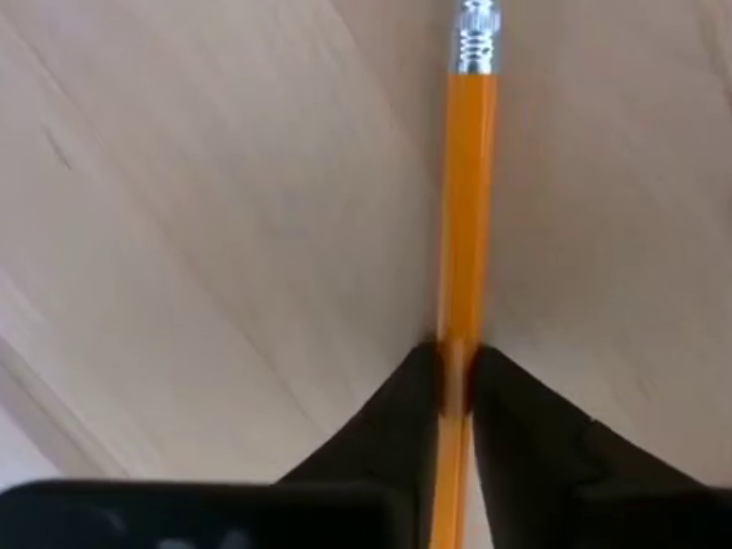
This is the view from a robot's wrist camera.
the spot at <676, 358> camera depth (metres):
0.09
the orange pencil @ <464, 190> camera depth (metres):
0.09
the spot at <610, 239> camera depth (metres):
0.09
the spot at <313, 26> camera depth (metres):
0.08
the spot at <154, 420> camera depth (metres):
0.11
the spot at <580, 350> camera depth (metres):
0.10
